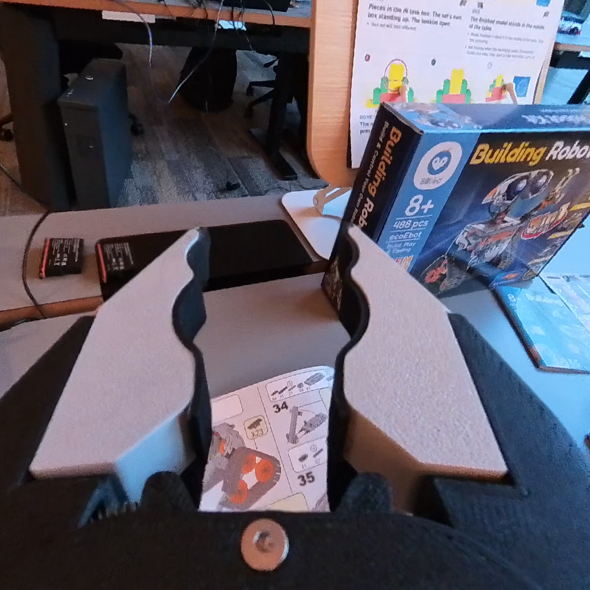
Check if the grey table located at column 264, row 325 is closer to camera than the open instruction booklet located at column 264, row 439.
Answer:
Nope.
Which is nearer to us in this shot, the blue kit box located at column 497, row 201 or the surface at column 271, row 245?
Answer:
The blue kit box located at column 497, row 201.
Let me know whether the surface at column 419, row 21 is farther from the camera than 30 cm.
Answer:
Yep.
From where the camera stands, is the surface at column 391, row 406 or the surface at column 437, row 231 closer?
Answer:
The surface at column 391, row 406.
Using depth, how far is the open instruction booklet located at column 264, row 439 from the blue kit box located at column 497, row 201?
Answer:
About 31.5 cm.
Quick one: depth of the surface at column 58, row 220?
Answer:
About 48.3 cm.
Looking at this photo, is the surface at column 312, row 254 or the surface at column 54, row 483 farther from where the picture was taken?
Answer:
The surface at column 312, row 254.
